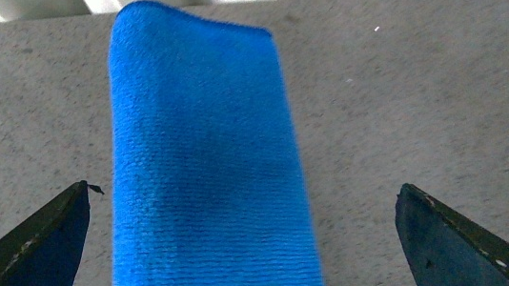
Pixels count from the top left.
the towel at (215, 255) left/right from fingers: Left: 0.003 m.
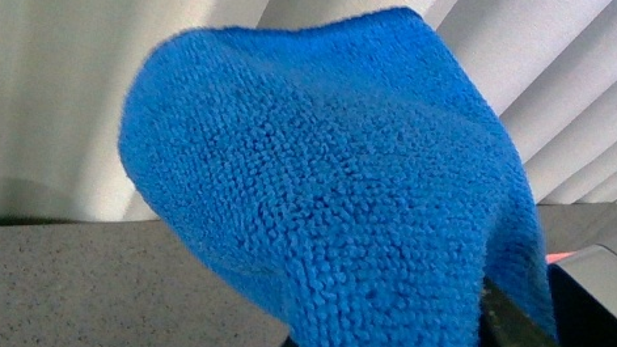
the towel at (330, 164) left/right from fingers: Left: 0.012 m.
